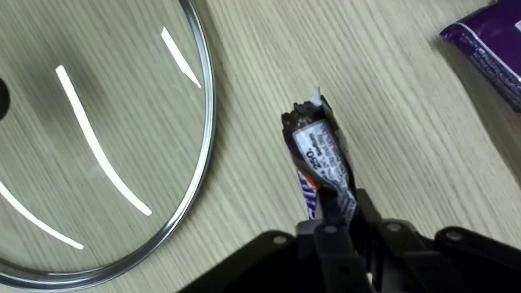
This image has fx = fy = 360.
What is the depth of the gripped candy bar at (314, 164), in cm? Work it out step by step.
Actual size ≈ 2.3 cm
Edges: (296, 170), (346, 154)
Apparent size = sqrt((346 - 296)^2 + (170 - 154)^2) = 52 px
Depth = focal length * actual size / apparent size = 360 * 2.3 / 52 = 15.9 cm
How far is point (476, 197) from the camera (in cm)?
22.7
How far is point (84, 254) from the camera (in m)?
0.274
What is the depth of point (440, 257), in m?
0.102
